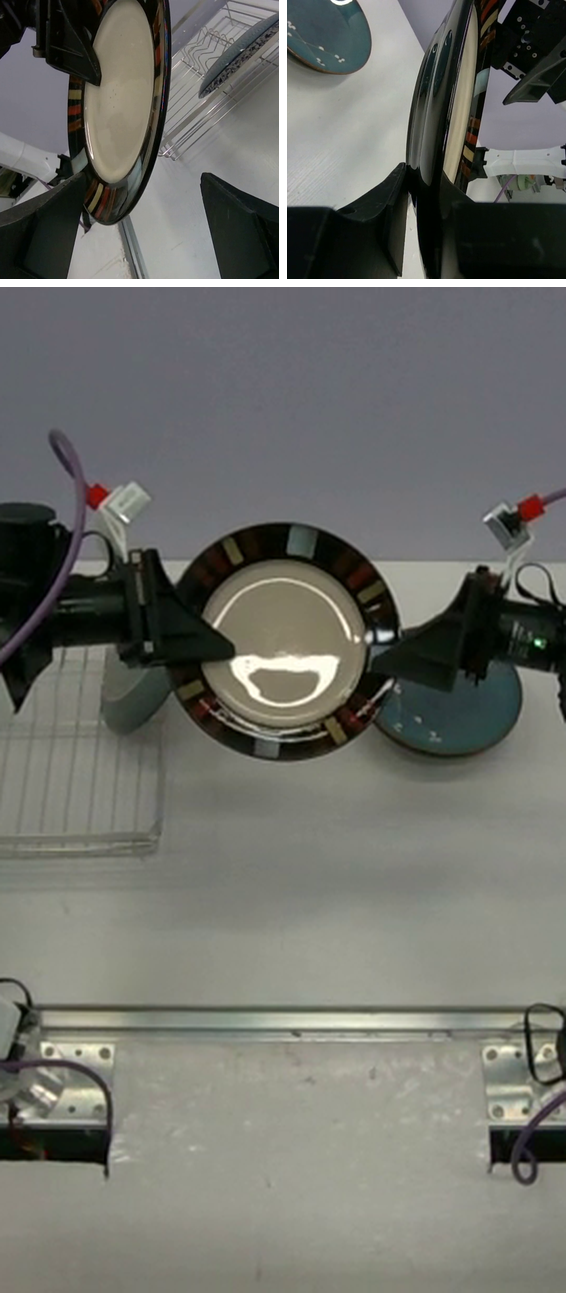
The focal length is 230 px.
<question>How far forward is the patterned plate at column 244, row 51, measured from the fingertips along where the gripper points? Tell me briefly.</question>
<answer>Around 25.2 centimetres to go.</answer>
<question>Which way should the end effector shift to line up with the patterned plate at column 244, row 51, left or right? Tell me briefly.</question>
<answer>Pretty sure it's right.</answer>
